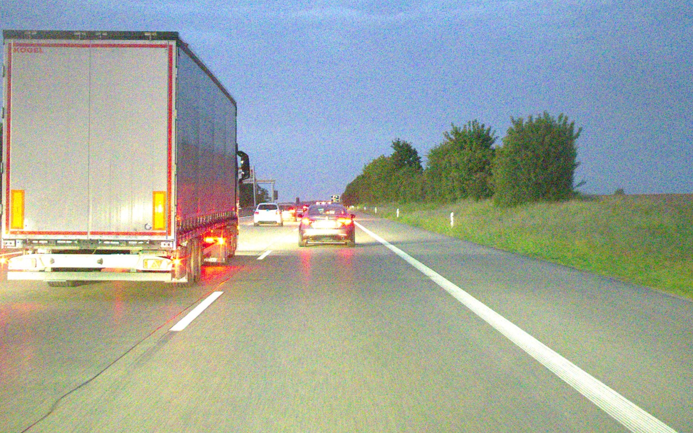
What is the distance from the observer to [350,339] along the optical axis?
46.4 feet

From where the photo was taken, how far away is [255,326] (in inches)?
608

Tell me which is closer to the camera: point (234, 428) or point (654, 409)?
point (234, 428)

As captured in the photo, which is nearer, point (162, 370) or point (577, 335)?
point (162, 370)

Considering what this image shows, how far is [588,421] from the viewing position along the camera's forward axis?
885 cm

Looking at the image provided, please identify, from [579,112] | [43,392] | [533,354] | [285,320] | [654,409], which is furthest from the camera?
[579,112]

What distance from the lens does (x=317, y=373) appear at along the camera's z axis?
1123 centimetres

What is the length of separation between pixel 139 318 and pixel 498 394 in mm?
7373

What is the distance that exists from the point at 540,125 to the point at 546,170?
10.6 ft

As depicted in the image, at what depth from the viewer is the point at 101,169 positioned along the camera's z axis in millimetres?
17440

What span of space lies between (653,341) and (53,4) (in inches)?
361

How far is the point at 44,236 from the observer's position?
1744 cm

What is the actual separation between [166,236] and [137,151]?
3.98 ft

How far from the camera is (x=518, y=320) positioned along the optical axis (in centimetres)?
1622

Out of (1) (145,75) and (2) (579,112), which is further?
(2) (579,112)

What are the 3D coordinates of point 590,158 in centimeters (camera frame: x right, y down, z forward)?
(1292, -304, 6796)

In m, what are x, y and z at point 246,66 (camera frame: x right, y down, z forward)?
(-1.37, -2.06, 17.68)

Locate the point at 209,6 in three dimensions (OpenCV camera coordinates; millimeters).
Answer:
(-1872, -2859, 17537)

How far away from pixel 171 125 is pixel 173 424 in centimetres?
910

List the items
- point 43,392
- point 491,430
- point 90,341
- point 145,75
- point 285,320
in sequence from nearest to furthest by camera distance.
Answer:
point 491,430 < point 43,392 < point 90,341 < point 285,320 < point 145,75

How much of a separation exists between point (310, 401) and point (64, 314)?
7.92 meters

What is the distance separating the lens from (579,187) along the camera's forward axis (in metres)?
68.6

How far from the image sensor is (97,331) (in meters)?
14.8
